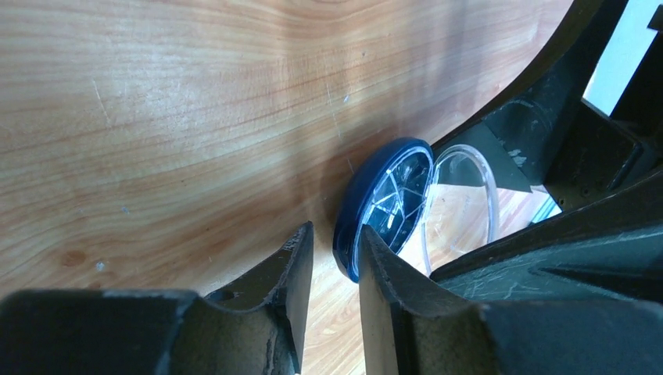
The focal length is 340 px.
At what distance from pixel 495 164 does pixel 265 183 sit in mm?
112

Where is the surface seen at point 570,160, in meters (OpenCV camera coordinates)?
(0.107, -0.014, 0.154)

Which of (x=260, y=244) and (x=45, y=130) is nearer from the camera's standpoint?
(x=45, y=130)

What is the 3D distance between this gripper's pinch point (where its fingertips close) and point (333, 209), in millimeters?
15

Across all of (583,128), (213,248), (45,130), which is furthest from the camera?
(583,128)

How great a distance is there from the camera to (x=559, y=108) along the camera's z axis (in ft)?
0.487

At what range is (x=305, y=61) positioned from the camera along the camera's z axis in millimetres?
122

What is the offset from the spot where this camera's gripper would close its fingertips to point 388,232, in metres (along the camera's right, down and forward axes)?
(0.027, 0.003, 0.019)

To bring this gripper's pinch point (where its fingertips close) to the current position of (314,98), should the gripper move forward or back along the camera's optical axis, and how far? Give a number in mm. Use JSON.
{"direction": "back", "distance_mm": 19}

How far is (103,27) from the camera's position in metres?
0.078

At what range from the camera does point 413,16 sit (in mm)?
158

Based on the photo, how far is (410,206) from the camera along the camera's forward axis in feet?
0.562

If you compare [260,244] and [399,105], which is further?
[399,105]

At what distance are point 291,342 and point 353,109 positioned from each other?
3.93 inches

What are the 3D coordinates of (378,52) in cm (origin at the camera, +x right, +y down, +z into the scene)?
(1.8, -6.1, 14.9)

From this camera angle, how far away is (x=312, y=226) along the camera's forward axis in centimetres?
14.9

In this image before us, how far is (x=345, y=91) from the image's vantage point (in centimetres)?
14.2

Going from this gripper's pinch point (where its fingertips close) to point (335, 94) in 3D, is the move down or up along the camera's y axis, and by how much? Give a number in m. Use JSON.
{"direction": "up", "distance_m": 0.057}

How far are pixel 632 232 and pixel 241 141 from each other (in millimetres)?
129

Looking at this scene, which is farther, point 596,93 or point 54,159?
point 596,93

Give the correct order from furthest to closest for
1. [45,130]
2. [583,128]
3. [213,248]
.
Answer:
[583,128], [213,248], [45,130]

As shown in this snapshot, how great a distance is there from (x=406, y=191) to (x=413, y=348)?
11.6 cm

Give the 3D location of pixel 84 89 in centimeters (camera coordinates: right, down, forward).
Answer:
(-6.0, -2.4, 7.9)

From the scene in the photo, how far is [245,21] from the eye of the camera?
3.98 inches

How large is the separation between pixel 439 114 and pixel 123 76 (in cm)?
17.0

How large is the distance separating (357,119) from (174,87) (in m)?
0.081

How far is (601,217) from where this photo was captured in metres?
0.109
